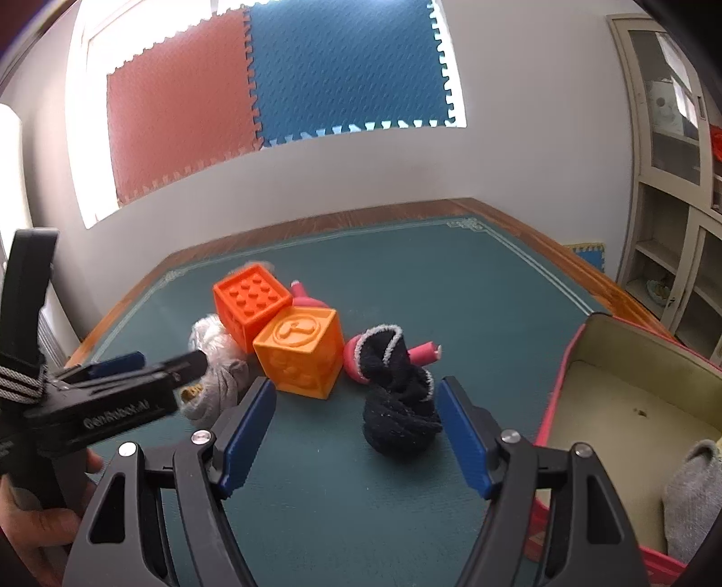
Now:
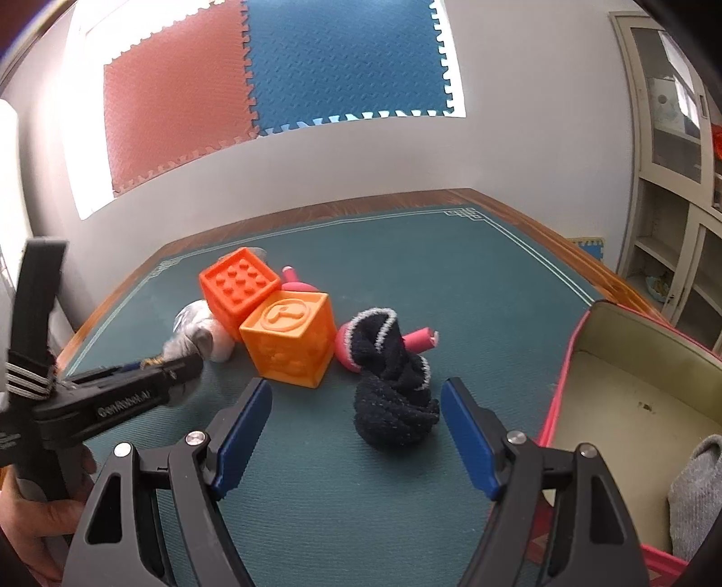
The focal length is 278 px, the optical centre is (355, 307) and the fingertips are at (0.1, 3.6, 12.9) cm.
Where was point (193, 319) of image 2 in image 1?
[205, 333]
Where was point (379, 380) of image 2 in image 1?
[386, 392]
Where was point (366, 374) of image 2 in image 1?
[374, 387]
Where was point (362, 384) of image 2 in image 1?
[370, 396]
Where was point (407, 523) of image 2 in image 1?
[413, 524]
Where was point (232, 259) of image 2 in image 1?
[245, 274]
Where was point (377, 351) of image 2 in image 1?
[384, 365]
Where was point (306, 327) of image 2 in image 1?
[316, 342]
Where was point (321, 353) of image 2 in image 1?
[330, 366]
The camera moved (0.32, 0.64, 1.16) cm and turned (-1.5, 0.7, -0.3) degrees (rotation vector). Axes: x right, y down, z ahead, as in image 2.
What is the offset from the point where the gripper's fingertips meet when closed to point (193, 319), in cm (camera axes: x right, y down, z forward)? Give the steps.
Same point in image 1: (205, 333)
Lens distortion: too large to triangulate
Estimated depth ≈ 23.9 cm
Right of the camera ≈ -15.9 cm
Down from the camera ≈ 1.1 cm
Offset = (right, down, depth) − fingertips = (-15.9, 1.1, 23.9) − (0.1, 3.6, 12.9) = (-16.0, -2.5, 11.0) cm
Between the fingers? no
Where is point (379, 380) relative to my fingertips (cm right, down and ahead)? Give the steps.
Same point in image 1: (386, 392)
Lens distortion: small
With the camera's turn undone = (386, 392) rotated by (1.5, -0.7, 0.3) degrees = (382, 384)
Parallax in y = 384 − 380 = 4 px, too small to triangulate
Estimated depth ≈ 15.0 cm
Right of the camera = (x − centre x) × depth / focal length = (379 − 355) × 15.0 / 278 = 1.3 cm
Down from the camera = (y − centre y) × depth / focal length = (380 − 307) × 15.0 / 278 = 3.9 cm
Offset = (right, down, depth) − fingertips = (1.3, 3.9, 15.0) − (0.1, 3.6, 12.9) = (1.2, 0.3, 2.1) cm
Between the fingers? no
